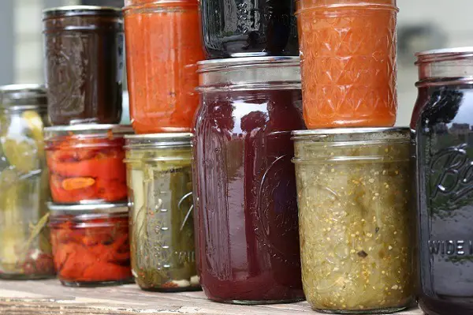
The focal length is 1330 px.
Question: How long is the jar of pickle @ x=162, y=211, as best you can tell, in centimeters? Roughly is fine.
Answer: 12cm

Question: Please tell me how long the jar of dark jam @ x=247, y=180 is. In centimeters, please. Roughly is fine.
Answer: 17cm

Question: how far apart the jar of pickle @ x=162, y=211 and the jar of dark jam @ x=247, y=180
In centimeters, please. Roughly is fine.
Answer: 11cm

